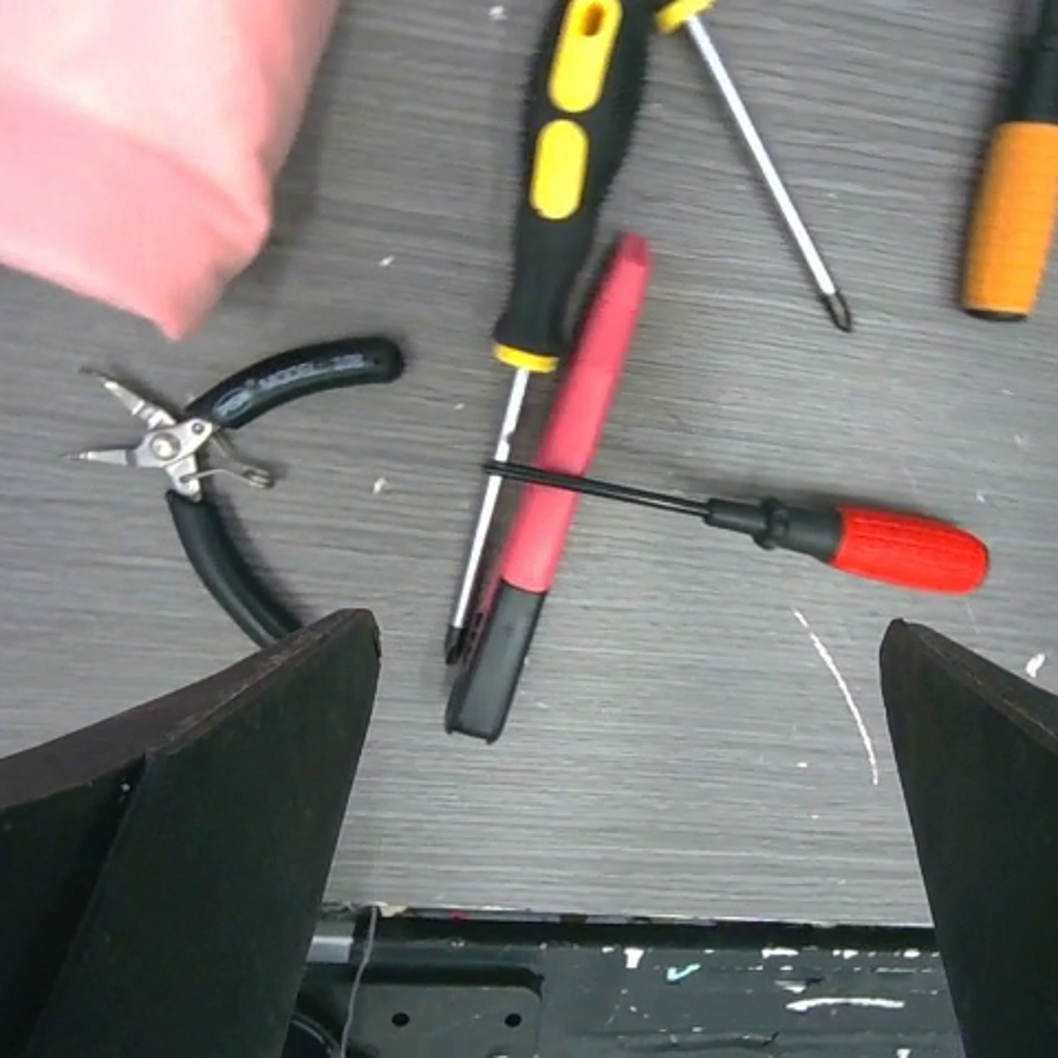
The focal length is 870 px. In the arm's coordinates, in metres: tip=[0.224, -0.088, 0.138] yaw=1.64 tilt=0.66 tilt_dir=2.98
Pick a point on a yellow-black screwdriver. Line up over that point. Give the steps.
Yellow-black screwdriver: pixel (1023, 177)
Going straight down, the gripper lands at: (568, 505)
Gap right in the picture ≈ 0.131 m
Gap up in the picture ≈ 0.093 m
Picture right, in the arm's axes = (cos(yaw), sin(yaw)) = (cos(1.64), sin(1.64)) = (-0.069, 0.998)
Picture up, in the arm's axes = (-sin(yaw), cos(yaw)) = (-0.998, -0.069)
Move = gap right × picture right + gap up × picture up = 0.131 × (-0.069, 0.998) + 0.093 × (-0.998, -0.069) = (-0.102, 0.124) m
Target = tip + move = (0.224, -0.088) + (-0.102, 0.124) = (0.122, 0.036) m
Distance to move = √((-0.102)² + 0.124²) = 0.161 m
Lined up already (within 0.02 m)? 0.161 ≥ 0.02, so no
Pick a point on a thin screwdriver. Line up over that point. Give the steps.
Thin screwdriver: pixel (915, 552)
Going straight down, the gripper lands at: (568, 505)
Gap right in the picture ≈ 0.108 m
Gap up in the picture ≈ -0.018 m
Picture right, in the arm's axes = (cos(yaw), sin(yaw)) = (cos(1.64), sin(1.64)) = (-0.069, 0.998)
Picture up, in the arm's axes = (-sin(yaw), cos(yaw)) = (-0.998, -0.069)
Move = gap right × picture right + gap up × picture up = 0.108 × (-0.069, 0.998) + (-0.018) × (-0.998, -0.069) = (0.011, 0.109) m
Target = tip + move = (0.224, -0.088) + (0.011, 0.109) = (0.235, 0.021) m
Distance to move = √(0.011² + 0.109²) = 0.110 m
Lined up already (within 0.02 m)? 0.110 ≥ 0.02, so no
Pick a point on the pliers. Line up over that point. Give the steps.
Pliers: pixel (177, 441)
Going straight down, the gripper lands at: (568, 505)
Gap right in the picture ≈ -0.108 m
Gap up in the picture ≈ 0.019 m
Picture right, in the arm's axes = (cos(yaw), sin(yaw)) = (cos(1.64), sin(1.64)) = (-0.069, 0.998)
Picture up, in the arm's axes = (-sin(yaw), cos(yaw)) = (-0.998, -0.069)
Move = gap right × picture right + gap up × picture up = -0.108 × (-0.069, 0.998) + 0.019 × (-0.998, -0.069) = (-0.012, -0.109) m
Target = tip + move = (0.224, -0.088) + (-0.012, -0.109) = (0.212, -0.197) m
Distance to move = √((-0.012)² + (-0.109)²) = 0.110 m
Lined up already (within 0.02 m)? 0.110 ≥ 0.02, so no
